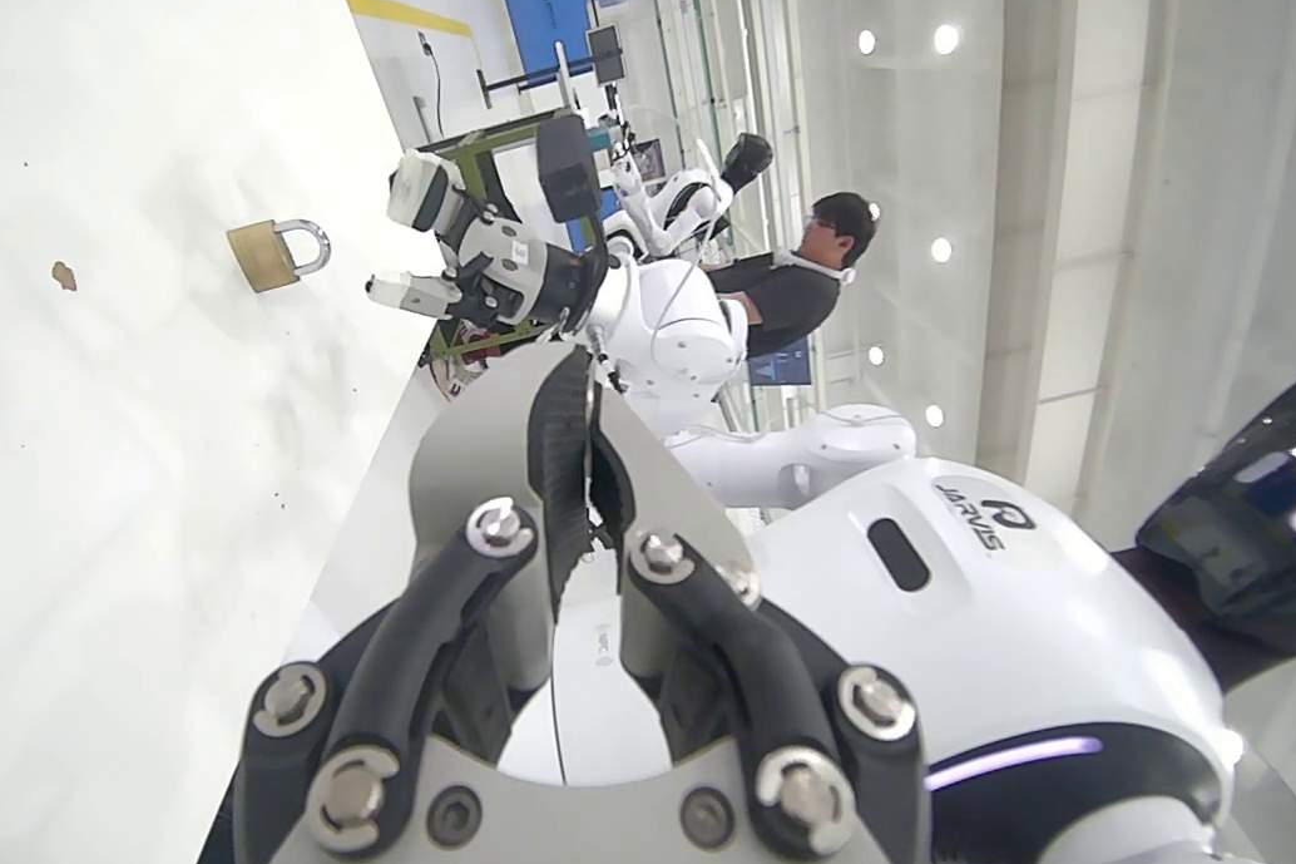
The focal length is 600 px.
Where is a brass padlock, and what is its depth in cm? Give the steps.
Location: (258, 245)
Edges: (273, 221), (291, 284)
Span in pixels = √((291 − 273)² + (284 − 221)²) = 66 px
Actual span ≈ 4.3 cm
Depth = focal length × actual span ÷ span in pixels = 600 × 4.3 ÷ 66 = 39.1 cm
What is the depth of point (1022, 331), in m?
4.034
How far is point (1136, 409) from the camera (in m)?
3.357
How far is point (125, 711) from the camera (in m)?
0.252
